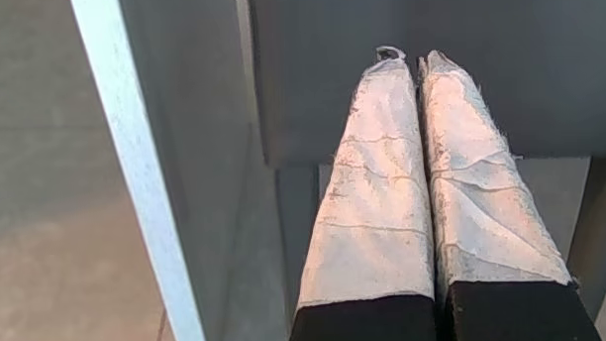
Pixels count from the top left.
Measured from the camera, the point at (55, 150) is 138.8 centimeters away.
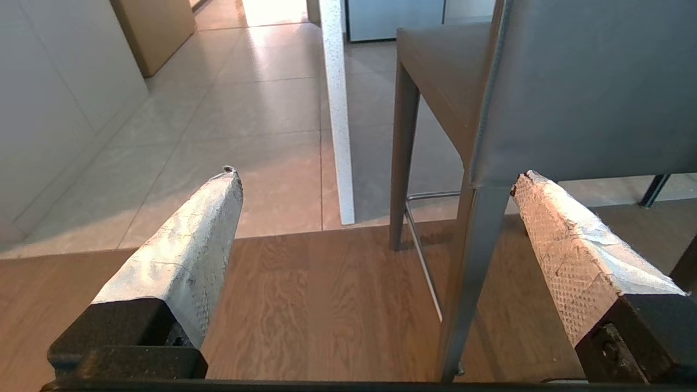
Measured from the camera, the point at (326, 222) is 106.4 centimeters away.
